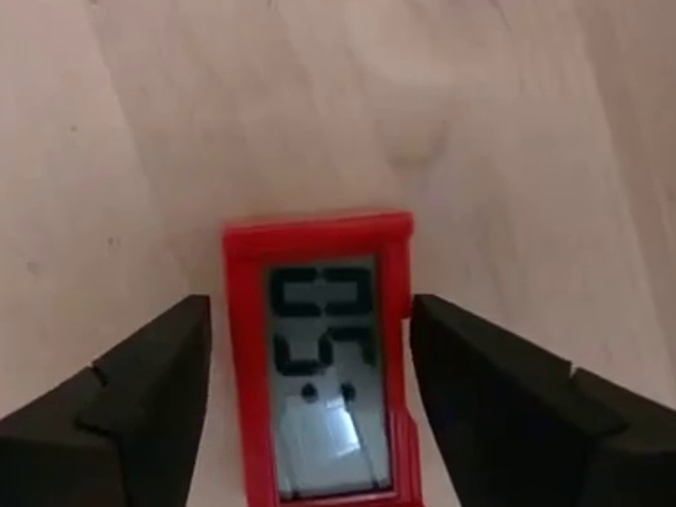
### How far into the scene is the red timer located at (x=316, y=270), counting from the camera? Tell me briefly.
11.0 cm, roughly.

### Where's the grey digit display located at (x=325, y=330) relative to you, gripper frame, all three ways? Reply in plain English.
0.3 cm to the right, 0.3 cm down and 0.1 cm forward to reach the grey digit display located at (x=325, y=330).

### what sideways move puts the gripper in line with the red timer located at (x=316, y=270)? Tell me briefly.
Something like 0.1 cm to the right.

